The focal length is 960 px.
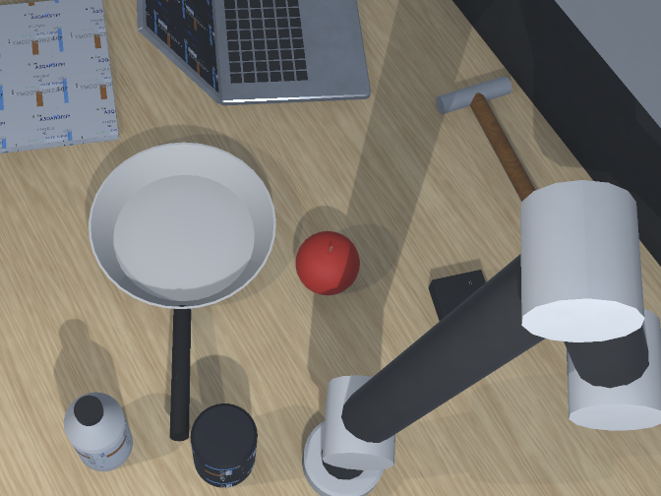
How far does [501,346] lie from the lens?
27.28 inches

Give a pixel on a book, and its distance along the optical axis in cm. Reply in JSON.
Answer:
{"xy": [50, 75], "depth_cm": 135.1}

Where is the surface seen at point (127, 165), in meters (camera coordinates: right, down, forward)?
(-0.269, -0.109, 1.271)

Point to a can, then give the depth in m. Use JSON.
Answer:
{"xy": [223, 445], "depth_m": 1.056}

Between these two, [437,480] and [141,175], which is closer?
[437,480]

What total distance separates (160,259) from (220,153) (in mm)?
164

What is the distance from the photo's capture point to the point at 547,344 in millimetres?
1263

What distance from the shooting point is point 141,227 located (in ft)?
4.18

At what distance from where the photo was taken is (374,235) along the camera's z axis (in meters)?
1.31

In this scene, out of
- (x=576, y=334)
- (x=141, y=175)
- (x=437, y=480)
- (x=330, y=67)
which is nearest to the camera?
(x=576, y=334)

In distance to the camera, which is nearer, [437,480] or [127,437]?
[127,437]

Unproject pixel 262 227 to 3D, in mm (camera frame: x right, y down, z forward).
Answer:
(-90, -27, 1272)

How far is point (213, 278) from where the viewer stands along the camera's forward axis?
1254mm

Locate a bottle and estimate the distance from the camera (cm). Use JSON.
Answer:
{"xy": [98, 431], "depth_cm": 103.0}

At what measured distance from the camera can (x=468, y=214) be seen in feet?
4.38

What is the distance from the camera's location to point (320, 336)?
123.8 centimetres

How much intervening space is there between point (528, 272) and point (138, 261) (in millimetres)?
748

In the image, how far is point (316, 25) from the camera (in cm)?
143.3

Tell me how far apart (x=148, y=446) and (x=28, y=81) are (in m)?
0.55

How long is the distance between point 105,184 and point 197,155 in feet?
0.42
